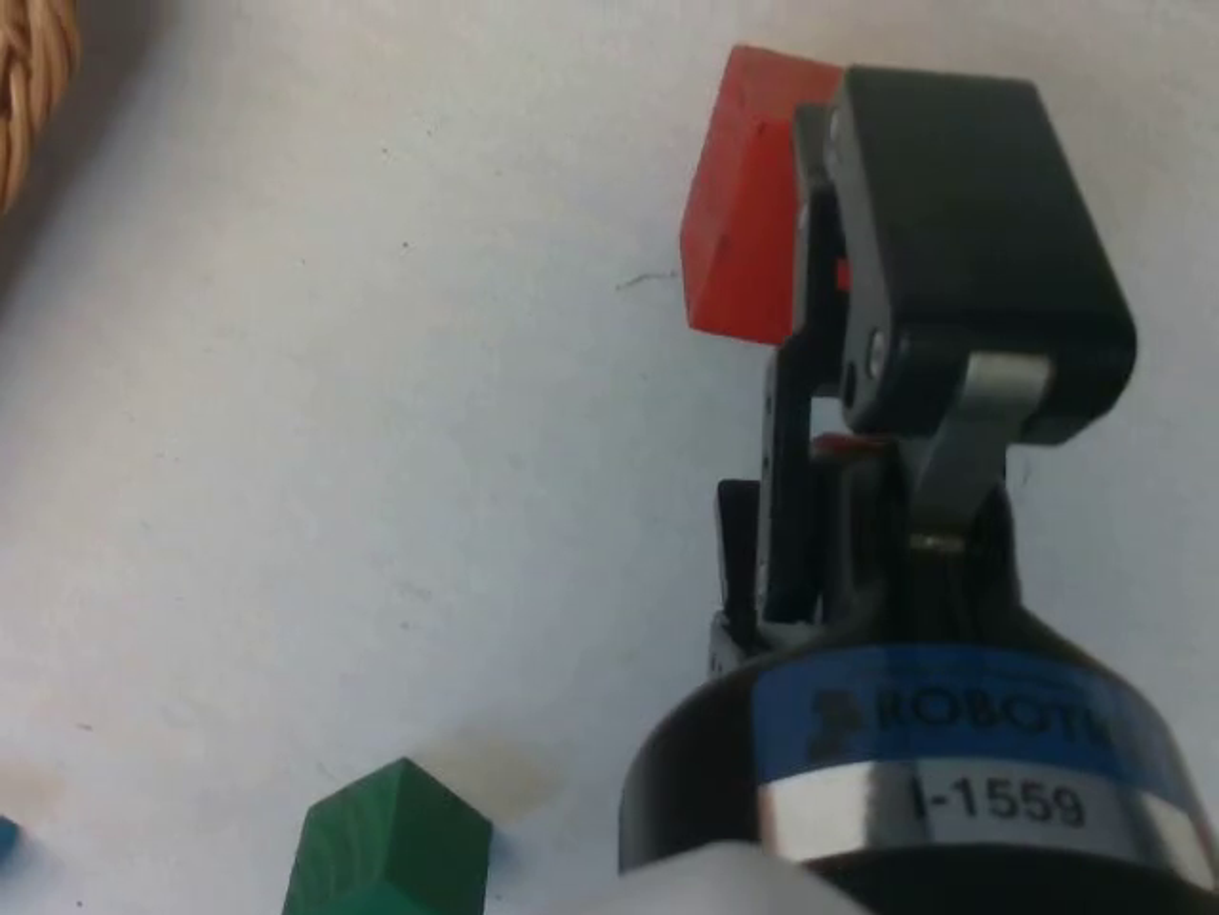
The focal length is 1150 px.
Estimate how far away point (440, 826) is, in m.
0.417
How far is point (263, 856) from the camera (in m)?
0.454
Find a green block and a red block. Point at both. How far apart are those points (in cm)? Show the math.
Green block: at (391, 847), depth ≈ 39.1 cm
Red block: at (738, 223), depth ≈ 23.9 cm
Gap in the image plane ≈ 20.3 cm
Depth gap = 39.1 - 23.9 = 15.2 cm
Distance = sqrt(gap in the image plane^2 + depth gap^2) = sqrt(20.3^2 + 15.2^2) = 25.4 cm
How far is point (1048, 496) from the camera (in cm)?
34.9
